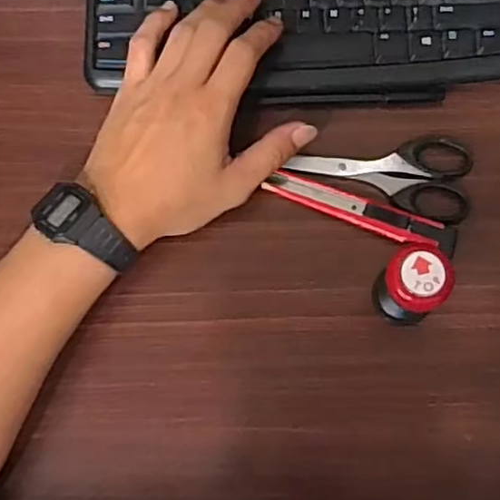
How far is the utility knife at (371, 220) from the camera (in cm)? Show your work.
Edge pixels: (266, 180), (455, 246)
Real size across the line of sight ≈ 12.9 cm
Apparent size = √((455 − 266)² + (246 − 180)²) = 200 px
Focal length ≈ 640 px
Depth = focal length × real size ÷ apparent size = 640 × 12.9 ÷ 200 = 41.3 cm
